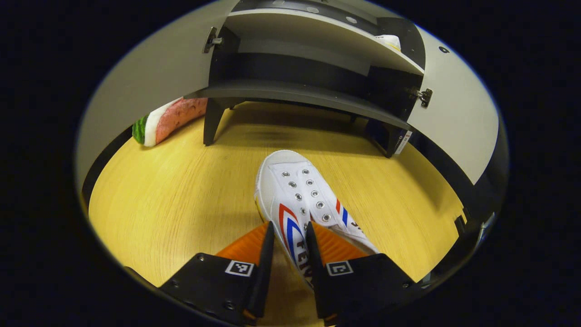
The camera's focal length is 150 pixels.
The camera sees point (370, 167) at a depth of 11 inches.
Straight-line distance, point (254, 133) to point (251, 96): 5 inches.
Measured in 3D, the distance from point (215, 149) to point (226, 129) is 3 inches.
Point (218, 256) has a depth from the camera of 3 inches.
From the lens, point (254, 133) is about 12 inches away.
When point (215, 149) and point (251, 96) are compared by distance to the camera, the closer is point (251, 96).
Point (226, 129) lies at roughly 12 inches from the camera.
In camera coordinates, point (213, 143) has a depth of 10 inches.
